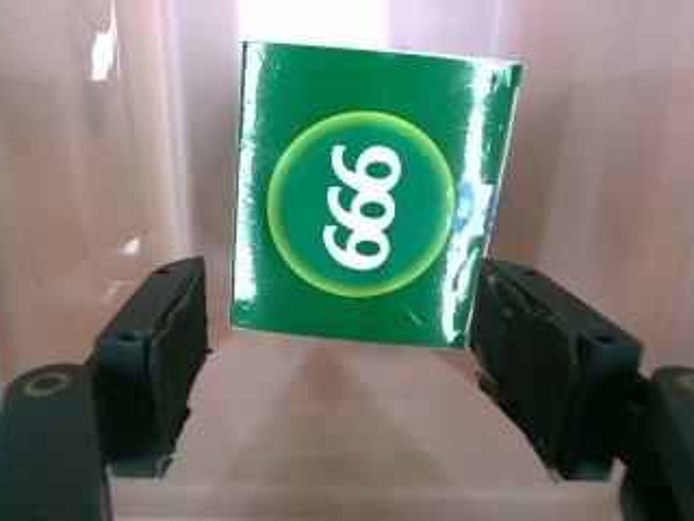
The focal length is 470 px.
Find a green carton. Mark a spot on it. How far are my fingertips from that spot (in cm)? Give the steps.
Where the fingertips would meet: pixel (335, 287), depth ≈ 11.2 cm
Green carton: pixel (374, 126), depth ≈ 13.3 cm
Forward = object depth − fingertip depth = 13.3 − 11.2 = 2.1 cm
Right of the fingertips ≈ 1.2 cm
Down from the fingertips ≈ -4.4 cm
Distance = √(forward² + right² + down²) = √(2.1² + 1.2² + (-4.4)²) = 5.0 cm
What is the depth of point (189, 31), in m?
0.197
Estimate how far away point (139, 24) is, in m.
0.198
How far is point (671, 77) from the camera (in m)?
0.195
